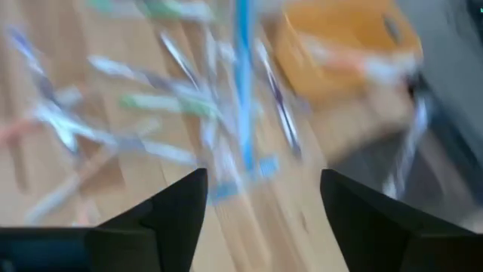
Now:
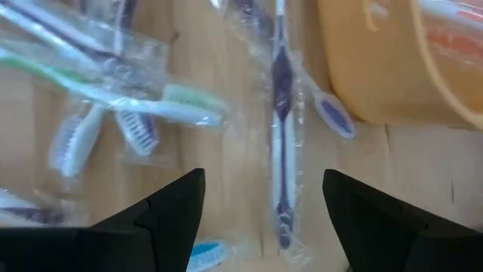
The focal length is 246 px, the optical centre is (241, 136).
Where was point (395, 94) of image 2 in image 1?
[318, 84]
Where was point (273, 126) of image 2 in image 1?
[279, 113]
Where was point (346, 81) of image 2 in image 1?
[301, 87]
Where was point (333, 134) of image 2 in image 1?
[304, 111]
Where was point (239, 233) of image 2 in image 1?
[281, 157]
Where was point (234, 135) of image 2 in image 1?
[266, 119]
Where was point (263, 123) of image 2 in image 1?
[275, 112]
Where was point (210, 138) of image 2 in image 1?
[257, 122]
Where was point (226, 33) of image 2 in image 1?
[249, 82]
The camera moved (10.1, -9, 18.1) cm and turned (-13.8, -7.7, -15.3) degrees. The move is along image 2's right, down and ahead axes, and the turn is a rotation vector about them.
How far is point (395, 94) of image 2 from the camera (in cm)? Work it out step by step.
Same point in image 1: (318, 84)
Lens distortion: small
Corrected for the turn = (318, 84) rotated by (13.8, 7.7, 15.3) degrees = (385, 44)
Disparity in y = 44 - 94 = -50 px
Pixels from centre = 44 - 136 = -92 px
Depth = (focal length · move down - pixels from centre · move ahead) / disparity = (246 · (-9) - (-92) · 18.1) / (-50) = (-2214 - (-1665.2)) / (-50) = -548.8 / (-50) = 11.0 cm
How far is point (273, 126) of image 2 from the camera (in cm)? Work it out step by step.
Same point in image 1: (279, 113)
Lens distortion: small
Corrected for the turn = (279, 113) rotated by (13.8, 7.7, 15.3) degrees = (330, 66)
Disparity in y = 66 - 126 = -60 px
Pixels from centre = 66 - 136 = -70 px
Depth = (focal length · move down - pixels from centre · move ahead) / disparity = (246 · (-9) - (-70) · 18.1) / (-60) = (-2214 - (-1267)) / (-60) = -947 / (-60) = 15.8 cm
